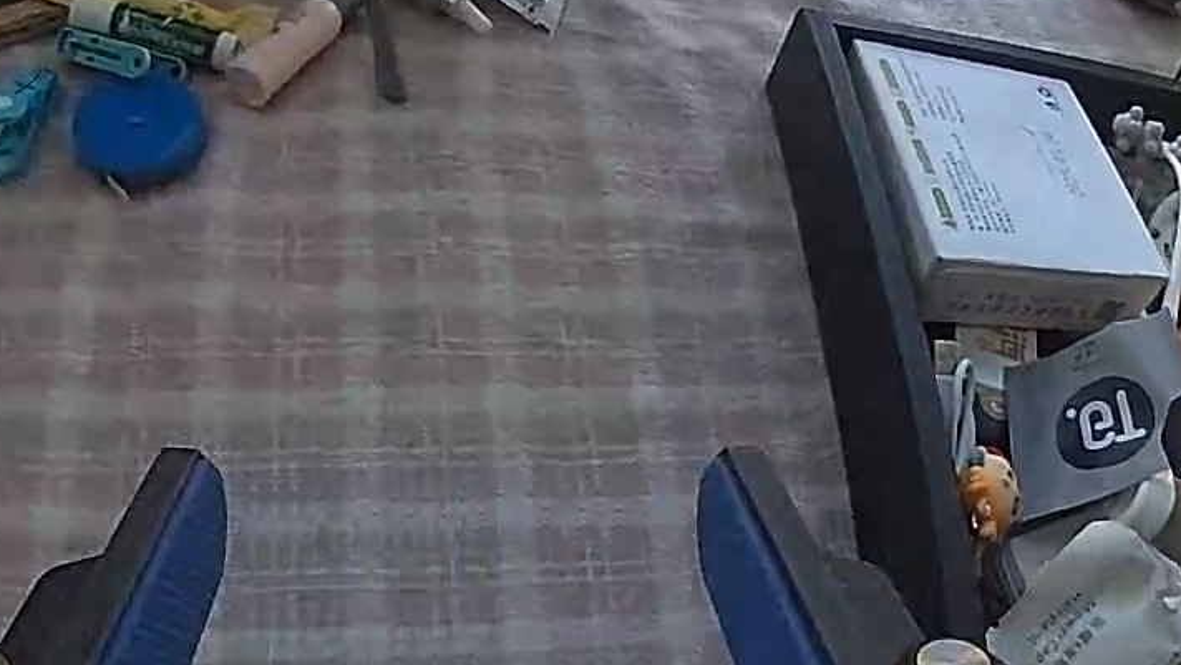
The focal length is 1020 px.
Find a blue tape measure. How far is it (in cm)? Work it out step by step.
Location: (143, 133)
Edges: (71, 150), (205, 117)
Size in pixels = √((205 - 71)² + (150 - 117)²) = 138 px
Actual size ≈ 5.2 cm
Depth = focal length · actual size / size in pixels = 1020 · 5.2 / 138 = 38.4 cm
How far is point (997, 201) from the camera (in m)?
0.346
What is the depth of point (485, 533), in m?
0.302
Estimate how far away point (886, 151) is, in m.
0.362
